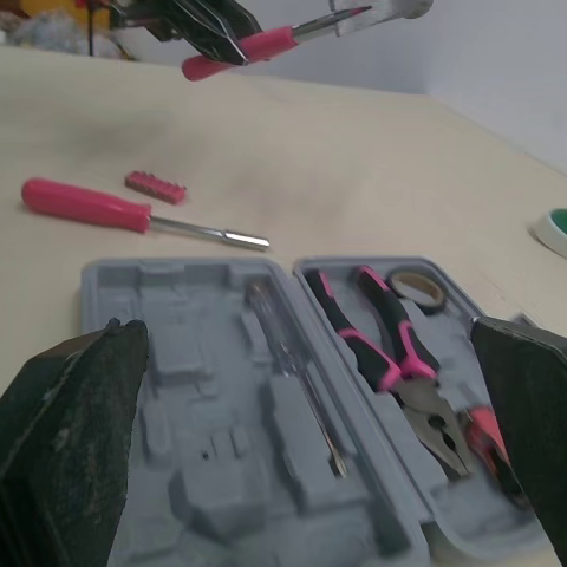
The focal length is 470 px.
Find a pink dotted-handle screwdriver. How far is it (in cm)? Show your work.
Position in the image: (51, 197)
Edge pixels: (21, 190), (266, 249)
Size in the image = sqrt((266 - 21)^2 + (249 - 190)^2) = 252 px
Real size: about 17.3 cm
Distance = focal length * real size / size in the image = 470 * 17.3 / 252 = 32.3 cm
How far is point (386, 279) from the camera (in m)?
0.331
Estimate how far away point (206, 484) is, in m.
0.180
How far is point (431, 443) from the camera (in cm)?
22.1
